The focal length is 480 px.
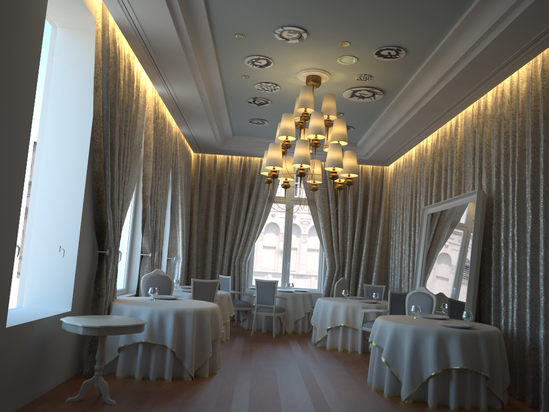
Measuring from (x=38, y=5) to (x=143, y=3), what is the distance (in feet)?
3.90

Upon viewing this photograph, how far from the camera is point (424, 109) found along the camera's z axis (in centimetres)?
772

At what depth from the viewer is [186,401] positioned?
4803 millimetres

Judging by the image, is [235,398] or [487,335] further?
[487,335]

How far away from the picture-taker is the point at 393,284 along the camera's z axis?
1126 cm

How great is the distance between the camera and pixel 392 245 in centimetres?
1140

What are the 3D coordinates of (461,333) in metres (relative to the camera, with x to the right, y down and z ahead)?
(2.07, 1.41, 5.25)

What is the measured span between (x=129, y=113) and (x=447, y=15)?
413cm

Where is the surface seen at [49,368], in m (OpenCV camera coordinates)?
(-2.28, 1.65, 4.82)

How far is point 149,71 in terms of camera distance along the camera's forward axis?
6.84 m

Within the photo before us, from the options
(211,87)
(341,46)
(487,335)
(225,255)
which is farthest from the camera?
(225,255)

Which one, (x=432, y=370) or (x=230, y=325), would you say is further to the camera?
(x=230, y=325)

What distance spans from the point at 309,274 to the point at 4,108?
617 inches

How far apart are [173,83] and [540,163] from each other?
515 cm

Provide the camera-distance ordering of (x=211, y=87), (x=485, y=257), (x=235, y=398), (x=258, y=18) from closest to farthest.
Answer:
(x=235, y=398), (x=258, y=18), (x=485, y=257), (x=211, y=87)

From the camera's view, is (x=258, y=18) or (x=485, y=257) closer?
(x=258, y=18)

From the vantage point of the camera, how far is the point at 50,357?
4.83 metres

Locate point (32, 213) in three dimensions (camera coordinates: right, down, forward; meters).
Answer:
(-2.74, 0.09, 5.39)

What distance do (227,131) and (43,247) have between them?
230 inches

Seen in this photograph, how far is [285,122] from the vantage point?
22.3 feet

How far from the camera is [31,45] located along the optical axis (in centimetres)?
403

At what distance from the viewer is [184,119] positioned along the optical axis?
9142mm

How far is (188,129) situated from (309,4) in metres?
5.03
